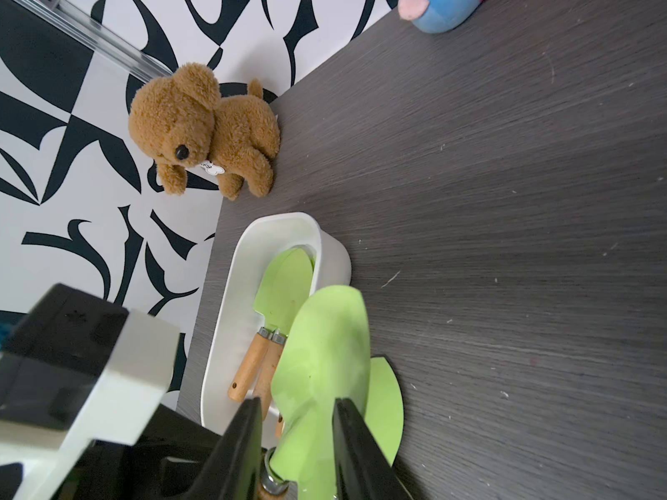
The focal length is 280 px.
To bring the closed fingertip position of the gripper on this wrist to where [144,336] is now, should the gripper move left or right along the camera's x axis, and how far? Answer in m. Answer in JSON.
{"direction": "left", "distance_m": 0.053}

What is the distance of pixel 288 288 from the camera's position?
34.4 cm

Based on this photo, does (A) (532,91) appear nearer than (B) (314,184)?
Yes

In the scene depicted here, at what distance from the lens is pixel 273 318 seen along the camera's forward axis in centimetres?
34.9

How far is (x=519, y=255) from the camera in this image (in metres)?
0.211

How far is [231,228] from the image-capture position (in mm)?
534

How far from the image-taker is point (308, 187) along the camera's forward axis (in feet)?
1.317

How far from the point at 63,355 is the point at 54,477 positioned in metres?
0.039

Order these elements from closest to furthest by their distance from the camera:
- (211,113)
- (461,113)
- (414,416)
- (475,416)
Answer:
(475,416), (414,416), (461,113), (211,113)

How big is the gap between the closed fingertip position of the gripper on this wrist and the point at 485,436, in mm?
161

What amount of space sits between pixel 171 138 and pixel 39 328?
0.365 meters

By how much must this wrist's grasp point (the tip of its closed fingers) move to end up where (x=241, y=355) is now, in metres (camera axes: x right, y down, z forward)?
(-0.111, 0.076, 0.258)

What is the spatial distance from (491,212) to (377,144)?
150 mm

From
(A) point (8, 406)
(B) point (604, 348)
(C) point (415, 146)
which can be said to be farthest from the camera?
(C) point (415, 146)

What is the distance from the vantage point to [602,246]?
0.609 feet

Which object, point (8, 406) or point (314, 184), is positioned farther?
point (314, 184)

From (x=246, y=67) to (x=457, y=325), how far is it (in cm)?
56.3

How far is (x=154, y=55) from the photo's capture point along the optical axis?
0.543 m

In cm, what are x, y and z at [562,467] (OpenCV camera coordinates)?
(12.5, 11.2, 17.0)

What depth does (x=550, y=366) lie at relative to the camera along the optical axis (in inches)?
7.30

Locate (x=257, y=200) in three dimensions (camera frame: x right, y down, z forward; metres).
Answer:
(-0.139, -0.082, 0.490)

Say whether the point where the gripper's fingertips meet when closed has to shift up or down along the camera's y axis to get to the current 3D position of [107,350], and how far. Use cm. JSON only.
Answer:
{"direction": "up", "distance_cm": 2.4}

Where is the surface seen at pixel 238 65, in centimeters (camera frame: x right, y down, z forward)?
(-19.0, -33.8, 53.4)

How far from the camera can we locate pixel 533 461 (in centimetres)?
17.8

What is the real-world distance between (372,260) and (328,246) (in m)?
0.054

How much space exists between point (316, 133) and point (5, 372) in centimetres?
40.9

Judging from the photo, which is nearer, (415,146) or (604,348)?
(604,348)
